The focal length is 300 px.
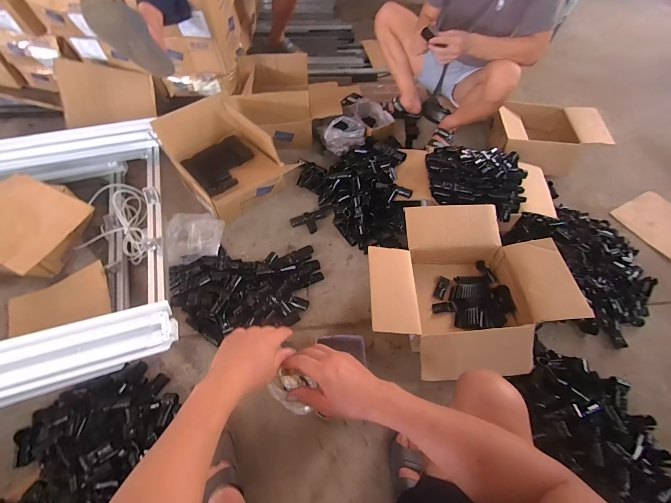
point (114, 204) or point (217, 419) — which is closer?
point (217, 419)

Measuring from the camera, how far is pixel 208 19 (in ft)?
3.290

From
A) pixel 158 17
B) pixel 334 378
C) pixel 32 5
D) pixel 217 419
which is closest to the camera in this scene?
pixel 217 419

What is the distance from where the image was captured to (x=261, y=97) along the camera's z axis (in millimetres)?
1126

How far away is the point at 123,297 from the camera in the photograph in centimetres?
92.6

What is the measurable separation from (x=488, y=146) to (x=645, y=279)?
801 mm

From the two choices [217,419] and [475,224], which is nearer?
[217,419]

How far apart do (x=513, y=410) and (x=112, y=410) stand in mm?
878

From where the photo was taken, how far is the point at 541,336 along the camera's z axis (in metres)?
0.962

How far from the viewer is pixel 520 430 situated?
45.1 centimetres

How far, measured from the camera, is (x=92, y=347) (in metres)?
0.727

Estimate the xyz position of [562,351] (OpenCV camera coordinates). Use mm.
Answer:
(730, 320, 957)

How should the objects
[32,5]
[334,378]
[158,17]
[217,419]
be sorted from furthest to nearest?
[32,5], [158,17], [334,378], [217,419]

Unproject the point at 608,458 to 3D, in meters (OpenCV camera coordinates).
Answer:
(0.647, 0.492, 0.706)

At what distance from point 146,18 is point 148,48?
95 mm

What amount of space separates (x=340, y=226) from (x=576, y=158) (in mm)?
1115

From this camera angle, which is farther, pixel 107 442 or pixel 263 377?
pixel 107 442

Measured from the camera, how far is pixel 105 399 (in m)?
0.767

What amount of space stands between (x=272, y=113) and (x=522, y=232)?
1060 millimetres

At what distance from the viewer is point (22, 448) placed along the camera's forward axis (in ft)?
2.390

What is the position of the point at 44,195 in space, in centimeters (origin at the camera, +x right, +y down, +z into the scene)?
(-96.6, -18.5, 98.8)

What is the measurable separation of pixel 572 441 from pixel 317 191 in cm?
102.7

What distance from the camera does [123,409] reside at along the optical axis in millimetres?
745
